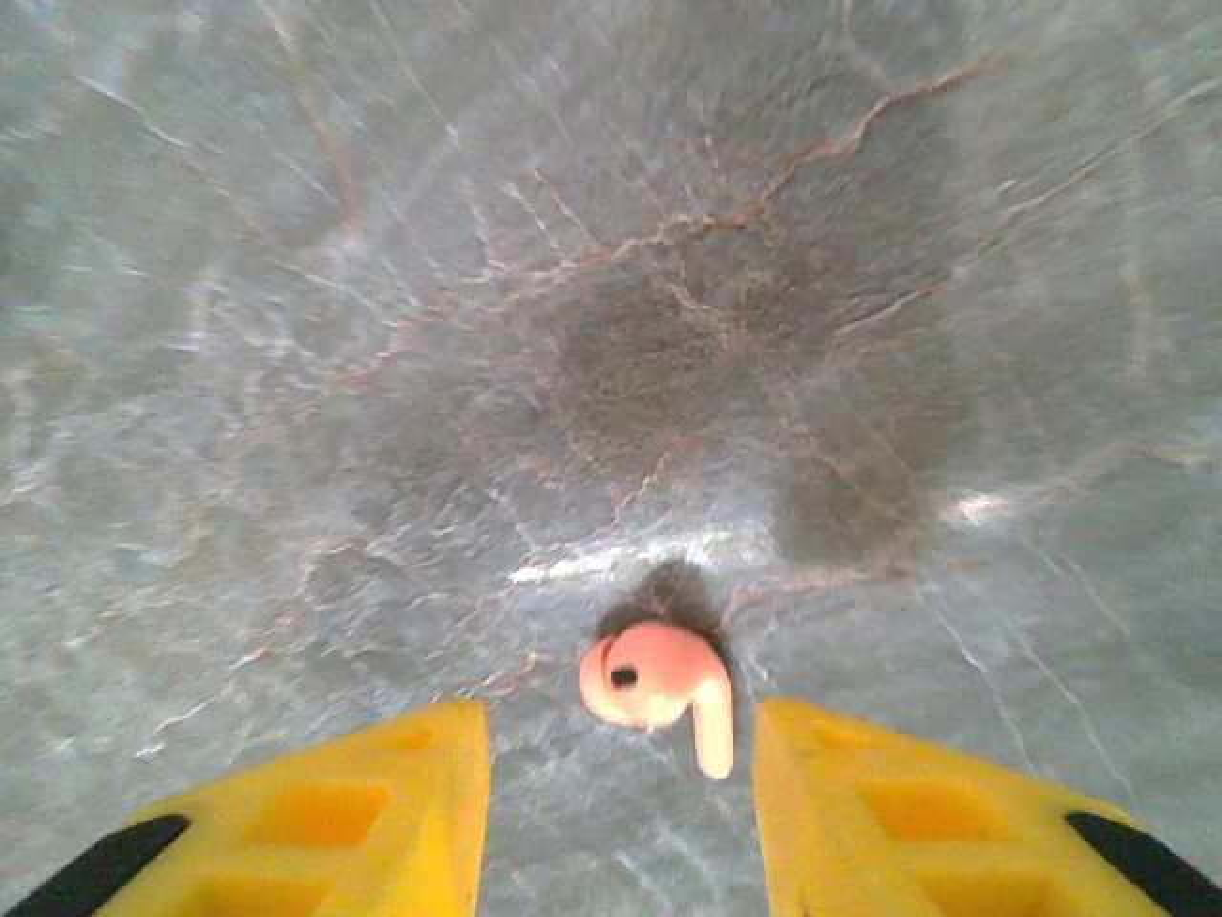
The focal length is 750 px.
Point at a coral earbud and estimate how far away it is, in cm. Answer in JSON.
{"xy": [659, 669], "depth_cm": 11.2}
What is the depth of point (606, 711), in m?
0.12
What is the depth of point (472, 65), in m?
0.09
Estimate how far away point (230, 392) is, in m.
0.12
